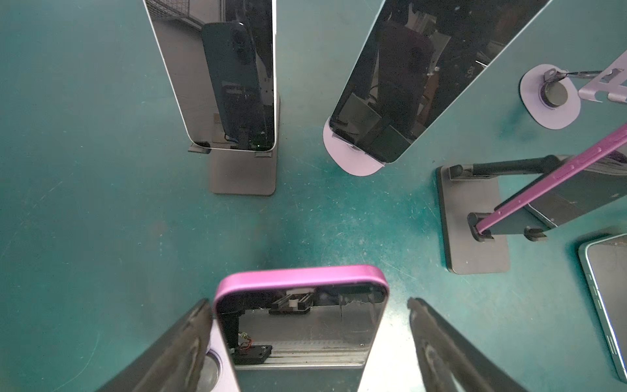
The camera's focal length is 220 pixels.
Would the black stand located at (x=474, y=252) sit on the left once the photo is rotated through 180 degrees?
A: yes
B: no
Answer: A
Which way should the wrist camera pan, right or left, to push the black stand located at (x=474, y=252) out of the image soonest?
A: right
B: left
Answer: B
